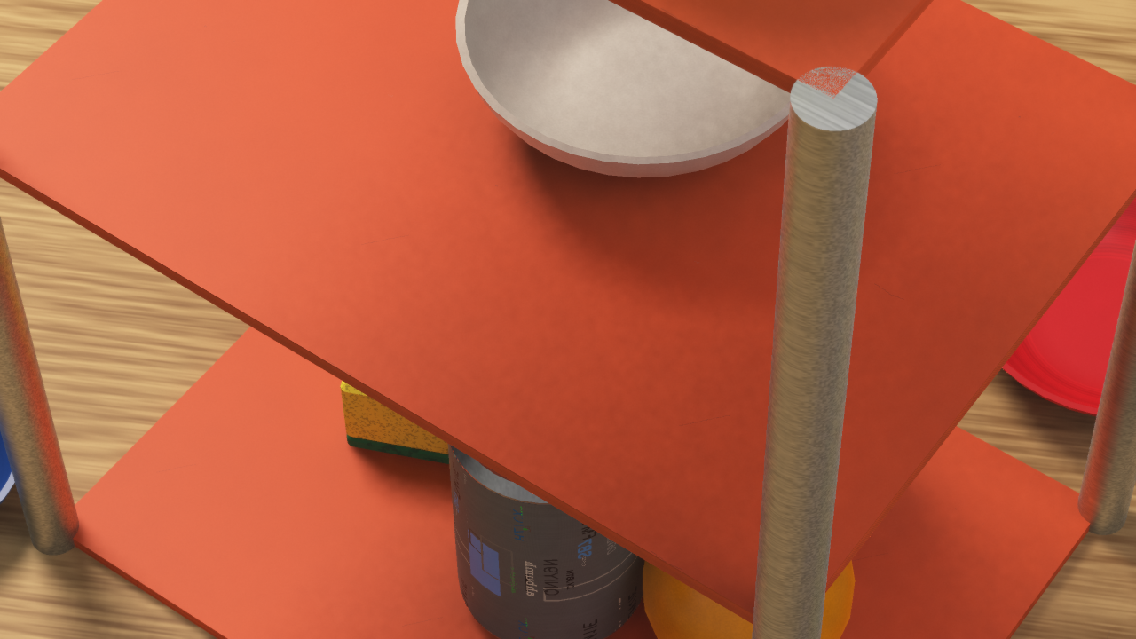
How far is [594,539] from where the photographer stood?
3.524 feet

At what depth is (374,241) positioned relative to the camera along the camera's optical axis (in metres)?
0.958

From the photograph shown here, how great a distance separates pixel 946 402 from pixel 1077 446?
29.7 centimetres

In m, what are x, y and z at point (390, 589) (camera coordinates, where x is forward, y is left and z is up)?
(1.153, 0.070, -0.106)

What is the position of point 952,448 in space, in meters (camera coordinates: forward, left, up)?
(1.191, -0.155, -0.052)

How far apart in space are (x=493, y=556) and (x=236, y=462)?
0.494 feet

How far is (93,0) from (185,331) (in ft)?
0.660

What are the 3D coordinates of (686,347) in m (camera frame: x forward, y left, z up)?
(0.930, -0.037, -0.009)

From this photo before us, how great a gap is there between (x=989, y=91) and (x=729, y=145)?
110 millimetres

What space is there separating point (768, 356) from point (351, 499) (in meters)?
0.299

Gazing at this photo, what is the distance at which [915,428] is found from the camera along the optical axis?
2.985 feet

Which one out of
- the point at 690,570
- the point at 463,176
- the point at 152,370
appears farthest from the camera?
the point at 152,370

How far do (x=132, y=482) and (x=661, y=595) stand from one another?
0.769ft

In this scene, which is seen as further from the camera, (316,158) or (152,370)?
(152,370)

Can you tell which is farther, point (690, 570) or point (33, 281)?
point (33, 281)

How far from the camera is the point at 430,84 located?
3.280ft

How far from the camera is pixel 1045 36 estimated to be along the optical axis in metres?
1.336

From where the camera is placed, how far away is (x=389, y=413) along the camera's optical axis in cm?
116.9

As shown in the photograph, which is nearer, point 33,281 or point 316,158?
point 316,158

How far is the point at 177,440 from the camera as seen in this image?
3.931ft

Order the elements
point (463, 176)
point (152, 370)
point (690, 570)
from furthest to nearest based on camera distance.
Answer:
point (152, 370)
point (463, 176)
point (690, 570)

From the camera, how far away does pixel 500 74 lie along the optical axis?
3.223ft

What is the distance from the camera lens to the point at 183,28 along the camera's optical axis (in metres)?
1.017
